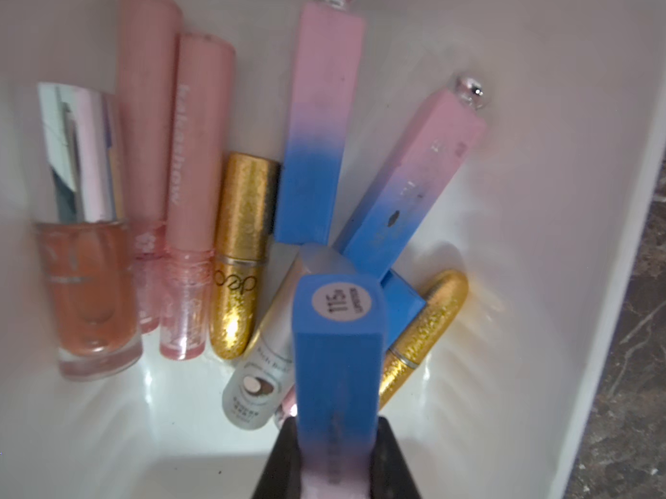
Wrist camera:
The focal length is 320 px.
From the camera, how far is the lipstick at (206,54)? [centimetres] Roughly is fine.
roughly 10 centimetres
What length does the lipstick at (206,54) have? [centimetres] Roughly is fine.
roughly 10 centimetres
